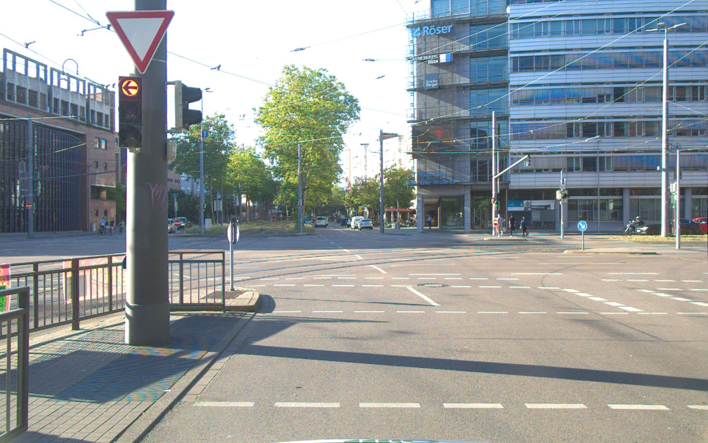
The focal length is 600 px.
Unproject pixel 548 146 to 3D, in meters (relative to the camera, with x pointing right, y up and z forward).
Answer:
(19.00, 6.83, 59.83)

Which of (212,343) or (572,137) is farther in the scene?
(572,137)

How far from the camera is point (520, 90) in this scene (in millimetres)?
60497

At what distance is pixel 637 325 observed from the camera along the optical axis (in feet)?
29.2

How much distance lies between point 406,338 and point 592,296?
6.16 meters

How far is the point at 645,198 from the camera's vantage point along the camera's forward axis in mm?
60431

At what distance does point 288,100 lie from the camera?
66834 mm

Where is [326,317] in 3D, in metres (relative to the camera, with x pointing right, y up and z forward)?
(-0.53, -1.51, 9.50)

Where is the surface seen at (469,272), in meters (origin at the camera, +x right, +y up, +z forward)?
(3.18, -1.51, 17.33)

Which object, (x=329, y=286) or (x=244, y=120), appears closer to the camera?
(x=329, y=286)

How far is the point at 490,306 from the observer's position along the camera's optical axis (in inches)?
428

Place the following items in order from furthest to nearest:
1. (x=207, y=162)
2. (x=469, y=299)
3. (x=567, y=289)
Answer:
1. (x=207, y=162)
2. (x=567, y=289)
3. (x=469, y=299)

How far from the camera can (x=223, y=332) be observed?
812cm

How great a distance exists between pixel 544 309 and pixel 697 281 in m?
7.32

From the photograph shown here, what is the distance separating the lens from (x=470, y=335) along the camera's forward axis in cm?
814

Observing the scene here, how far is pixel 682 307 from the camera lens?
425 inches

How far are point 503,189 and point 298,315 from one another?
2257 inches

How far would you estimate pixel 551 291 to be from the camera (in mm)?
13114

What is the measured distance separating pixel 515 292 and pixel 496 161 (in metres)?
47.2

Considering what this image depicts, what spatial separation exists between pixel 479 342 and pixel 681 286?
29.4 feet

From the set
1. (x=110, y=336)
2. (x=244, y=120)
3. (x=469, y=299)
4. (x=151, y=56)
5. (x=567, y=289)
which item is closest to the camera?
(x=151, y=56)

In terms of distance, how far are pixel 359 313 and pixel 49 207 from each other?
230ft

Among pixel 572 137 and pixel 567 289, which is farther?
pixel 572 137
